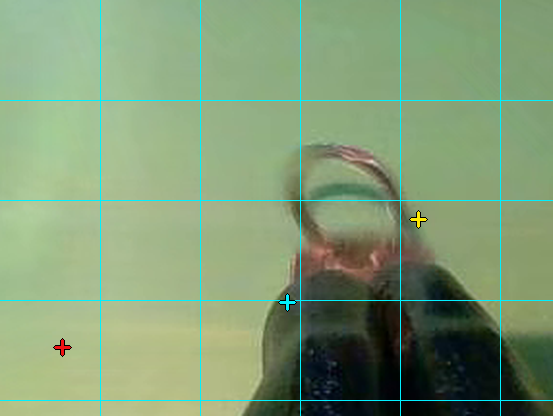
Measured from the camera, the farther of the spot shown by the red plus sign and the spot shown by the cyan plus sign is the spot shown by the red plus sign.
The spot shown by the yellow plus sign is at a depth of fourteen centimetres.
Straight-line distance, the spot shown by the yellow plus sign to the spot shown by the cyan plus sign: six centimetres.
